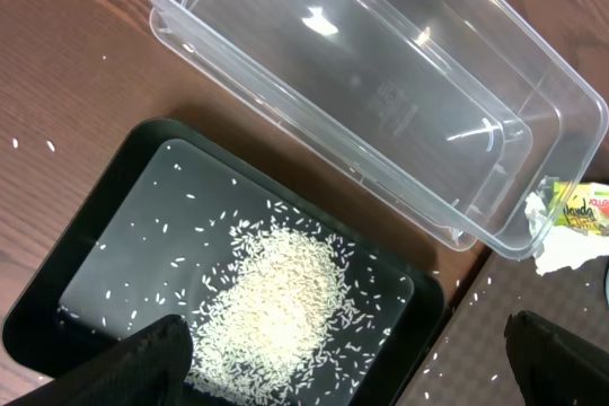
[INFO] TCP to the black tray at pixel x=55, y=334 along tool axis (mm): 124
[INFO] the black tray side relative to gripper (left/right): left
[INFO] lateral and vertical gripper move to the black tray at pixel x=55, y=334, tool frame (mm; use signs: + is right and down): [-211, 130]
